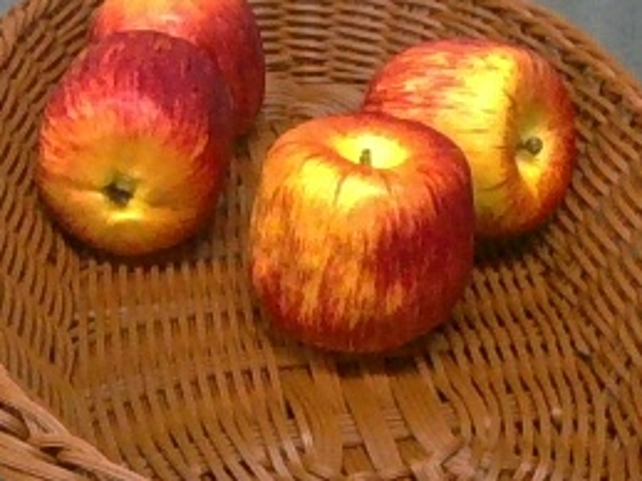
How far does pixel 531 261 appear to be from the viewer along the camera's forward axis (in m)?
0.361

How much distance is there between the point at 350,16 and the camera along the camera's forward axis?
0.447 meters

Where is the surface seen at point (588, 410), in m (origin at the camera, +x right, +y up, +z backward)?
(0.077, -0.048, -0.302)

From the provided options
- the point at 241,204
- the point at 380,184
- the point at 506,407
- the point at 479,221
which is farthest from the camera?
the point at 241,204

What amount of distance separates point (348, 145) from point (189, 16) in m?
0.100

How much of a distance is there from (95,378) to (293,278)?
65 millimetres

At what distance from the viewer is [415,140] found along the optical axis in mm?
295

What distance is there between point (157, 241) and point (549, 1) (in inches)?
14.79

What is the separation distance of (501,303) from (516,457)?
70mm

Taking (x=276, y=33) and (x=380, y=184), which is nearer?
(x=380, y=184)

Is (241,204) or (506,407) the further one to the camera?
(241,204)

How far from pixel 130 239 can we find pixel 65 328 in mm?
39

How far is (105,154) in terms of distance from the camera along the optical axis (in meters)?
0.305

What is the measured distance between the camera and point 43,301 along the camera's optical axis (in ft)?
0.964

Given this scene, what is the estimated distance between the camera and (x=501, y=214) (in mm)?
331

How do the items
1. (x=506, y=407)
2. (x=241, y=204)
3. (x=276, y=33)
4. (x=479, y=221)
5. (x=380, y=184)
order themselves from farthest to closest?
(x=276, y=33)
(x=241, y=204)
(x=479, y=221)
(x=506, y=407)
(x=380, y=184)

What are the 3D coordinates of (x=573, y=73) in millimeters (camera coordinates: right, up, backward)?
(95, 64, -379)

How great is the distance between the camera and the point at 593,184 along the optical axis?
1.151ft

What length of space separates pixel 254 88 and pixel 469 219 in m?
0.125

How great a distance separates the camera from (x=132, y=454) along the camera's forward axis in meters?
0.266

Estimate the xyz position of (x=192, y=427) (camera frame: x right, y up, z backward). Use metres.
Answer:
(-0.036, -0.051, -0.277)

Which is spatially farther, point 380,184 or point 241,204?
point 241,204

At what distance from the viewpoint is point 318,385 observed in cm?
29.8
